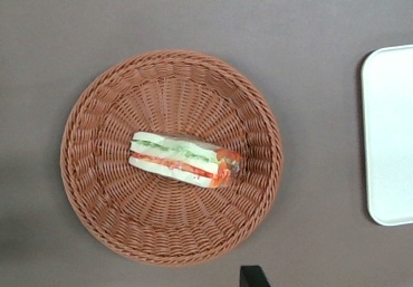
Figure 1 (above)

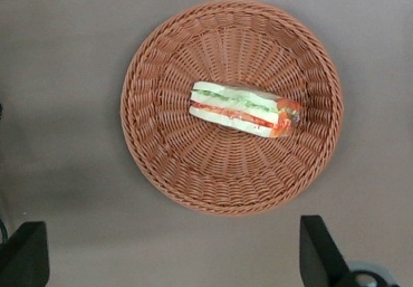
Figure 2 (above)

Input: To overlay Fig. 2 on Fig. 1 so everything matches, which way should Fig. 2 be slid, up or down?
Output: down
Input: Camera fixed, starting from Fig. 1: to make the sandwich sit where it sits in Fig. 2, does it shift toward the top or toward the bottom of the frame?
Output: toward the top
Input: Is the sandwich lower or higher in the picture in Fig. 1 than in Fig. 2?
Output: lower
